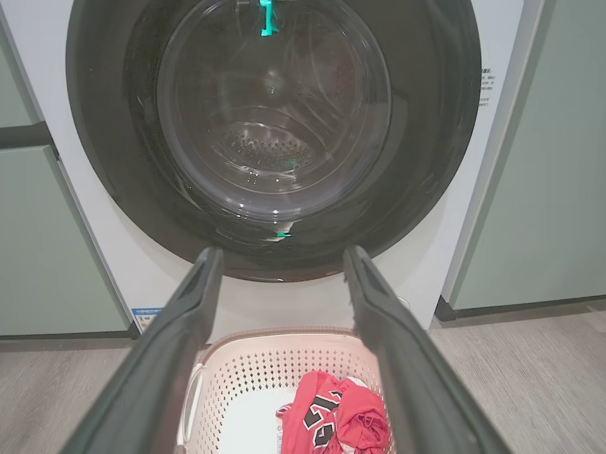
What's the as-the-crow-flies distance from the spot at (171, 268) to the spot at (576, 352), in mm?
Approx. 853 mm

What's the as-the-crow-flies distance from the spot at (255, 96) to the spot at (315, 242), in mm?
Approx. 229 mm

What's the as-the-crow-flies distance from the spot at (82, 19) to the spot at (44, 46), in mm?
Approx. 75 mm

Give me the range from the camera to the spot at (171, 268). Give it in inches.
Approx. 21.2 in

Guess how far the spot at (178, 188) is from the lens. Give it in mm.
Approx. 443 mm

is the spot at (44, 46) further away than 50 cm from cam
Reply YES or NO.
NO

